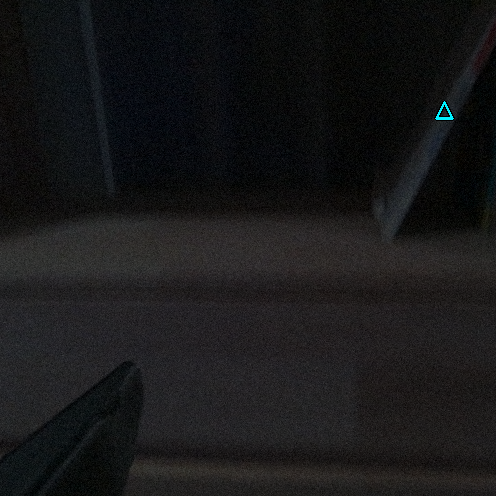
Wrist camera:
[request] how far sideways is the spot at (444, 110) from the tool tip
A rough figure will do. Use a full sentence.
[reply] The left-right offset of the spot at (444, 110) with respect to the end effector is 11 cm right.
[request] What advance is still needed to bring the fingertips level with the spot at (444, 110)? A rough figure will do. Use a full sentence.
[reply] Only counting the approach direction, the spot at (444, 110) is forward of the fingertip plane by 35 cm.
